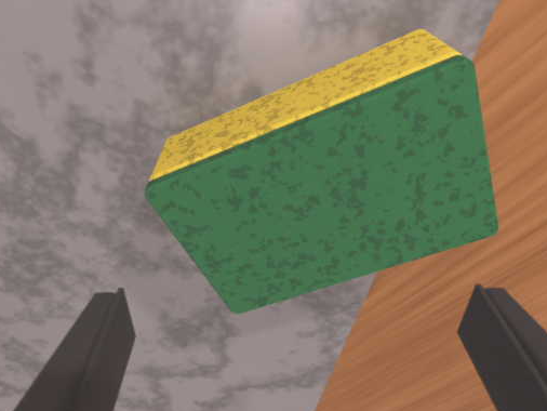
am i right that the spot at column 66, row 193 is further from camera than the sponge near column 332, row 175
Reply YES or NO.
YES
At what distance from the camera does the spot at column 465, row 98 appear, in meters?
0.112 meters
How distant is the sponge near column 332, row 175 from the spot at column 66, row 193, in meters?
0.119 meters
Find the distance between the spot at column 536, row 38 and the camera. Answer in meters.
0.141 meters
